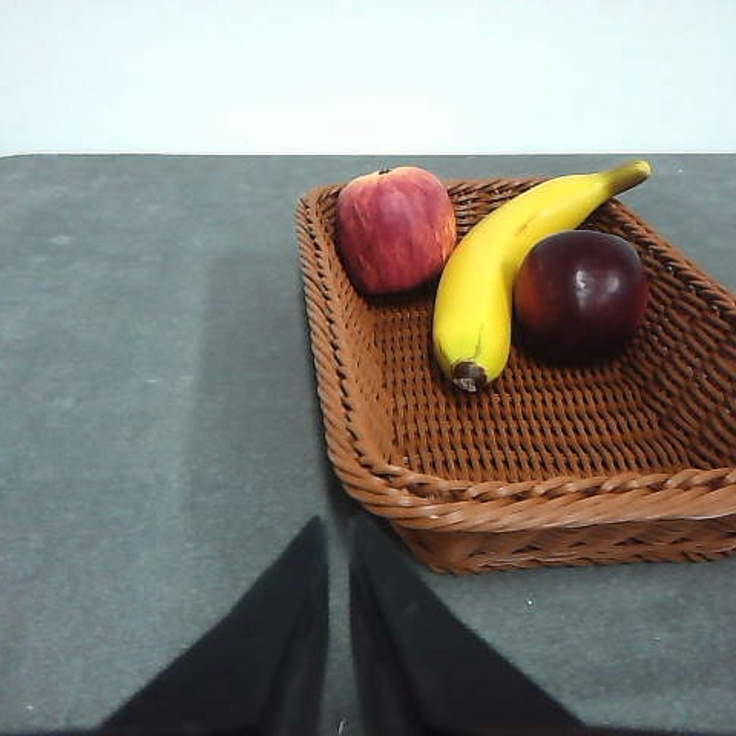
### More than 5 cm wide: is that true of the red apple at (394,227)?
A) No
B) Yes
B

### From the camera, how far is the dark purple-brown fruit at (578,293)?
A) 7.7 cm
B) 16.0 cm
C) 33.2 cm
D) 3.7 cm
C

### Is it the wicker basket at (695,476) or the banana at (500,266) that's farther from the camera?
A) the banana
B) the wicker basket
A

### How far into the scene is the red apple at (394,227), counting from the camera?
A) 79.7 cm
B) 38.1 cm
B

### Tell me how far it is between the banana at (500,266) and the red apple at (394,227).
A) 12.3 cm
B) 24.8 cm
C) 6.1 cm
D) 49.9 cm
C

